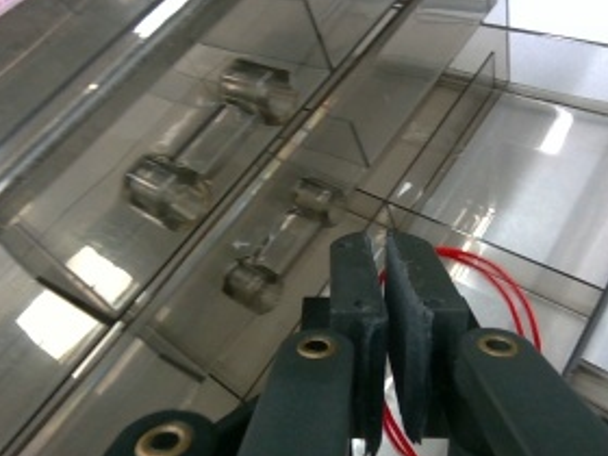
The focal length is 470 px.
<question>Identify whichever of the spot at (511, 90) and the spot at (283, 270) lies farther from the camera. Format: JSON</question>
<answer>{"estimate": "spot at (511, 90)"}</answer>
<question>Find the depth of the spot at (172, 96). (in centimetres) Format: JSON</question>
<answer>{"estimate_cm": 8.2}</answer>
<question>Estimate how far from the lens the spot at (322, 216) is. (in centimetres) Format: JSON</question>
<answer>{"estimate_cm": 11.5}</answer>
